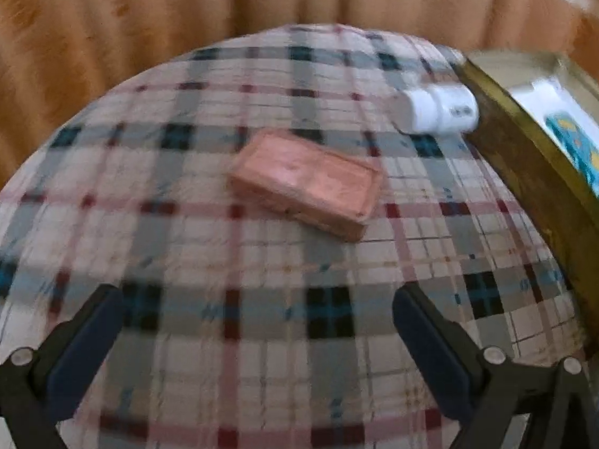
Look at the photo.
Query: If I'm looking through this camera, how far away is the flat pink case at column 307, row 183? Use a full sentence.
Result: From the lens, the flat pink case at column 307, row 183 is about 15.4 centimeters away.
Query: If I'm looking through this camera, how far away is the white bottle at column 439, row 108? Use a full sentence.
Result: From the lens, the white bottle at column 439, row 108 is about 17.9 centimeters away.
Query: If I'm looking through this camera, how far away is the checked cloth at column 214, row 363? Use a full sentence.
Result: From the lens, the checked cloth at column 214, row 363 is about 11.6 centimeters away.
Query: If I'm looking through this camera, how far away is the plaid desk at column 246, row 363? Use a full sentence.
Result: From the lens, the plaid desk at column 246, row 363 is about 11.6 centimeters away.
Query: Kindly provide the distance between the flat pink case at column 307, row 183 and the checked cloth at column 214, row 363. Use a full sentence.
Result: Measured in 3D, the distance from the flat pink case at column 307, row 183 to the checked cloth at column 214, row 363 is 9.2 centimeters.
